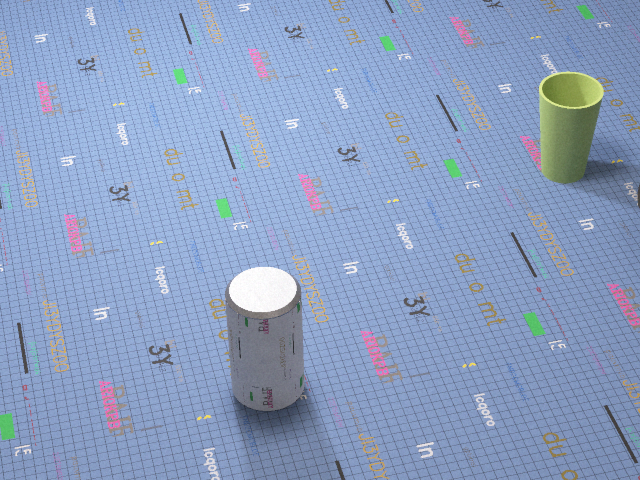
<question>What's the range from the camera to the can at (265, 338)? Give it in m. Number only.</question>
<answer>1.35</answer>
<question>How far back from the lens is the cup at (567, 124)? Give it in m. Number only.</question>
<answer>1.60</answer>
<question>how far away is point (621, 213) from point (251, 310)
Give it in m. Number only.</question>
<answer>0.47</answer>
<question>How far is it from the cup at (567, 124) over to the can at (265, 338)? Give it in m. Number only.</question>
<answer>0.44</answer>
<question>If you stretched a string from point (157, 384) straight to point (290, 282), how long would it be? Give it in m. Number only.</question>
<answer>0.17</answer>
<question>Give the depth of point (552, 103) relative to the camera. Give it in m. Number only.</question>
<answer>1.59</answer>
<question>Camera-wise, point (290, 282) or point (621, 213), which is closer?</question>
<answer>point (290, 282)</answer>
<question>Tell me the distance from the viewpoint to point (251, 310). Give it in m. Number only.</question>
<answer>1.34</answer>
